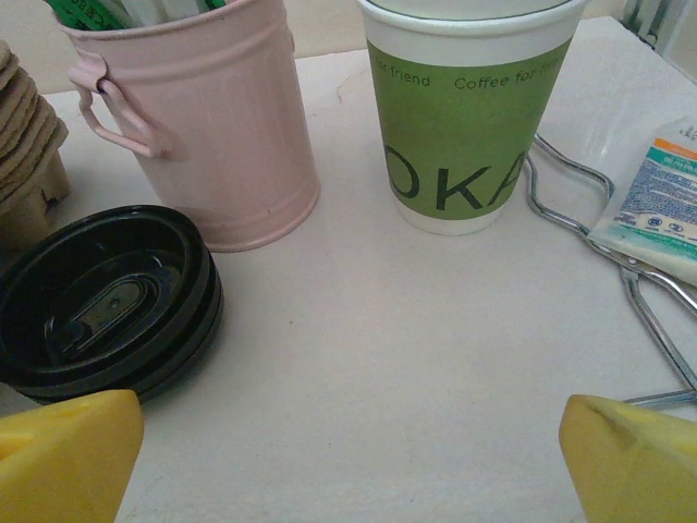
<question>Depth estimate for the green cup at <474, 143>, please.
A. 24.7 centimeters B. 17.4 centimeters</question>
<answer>B</answer>
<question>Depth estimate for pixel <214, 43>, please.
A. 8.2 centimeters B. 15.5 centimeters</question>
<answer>B</answer>
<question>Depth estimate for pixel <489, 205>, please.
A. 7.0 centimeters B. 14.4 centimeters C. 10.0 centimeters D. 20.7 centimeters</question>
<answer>D</answer>
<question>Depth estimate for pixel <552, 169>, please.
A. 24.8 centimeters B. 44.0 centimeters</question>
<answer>A</answer>
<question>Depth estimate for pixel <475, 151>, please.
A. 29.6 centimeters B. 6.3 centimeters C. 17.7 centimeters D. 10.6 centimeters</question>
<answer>C</answer>
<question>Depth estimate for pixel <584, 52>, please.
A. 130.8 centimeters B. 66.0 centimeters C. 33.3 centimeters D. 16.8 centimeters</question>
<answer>C</answer>
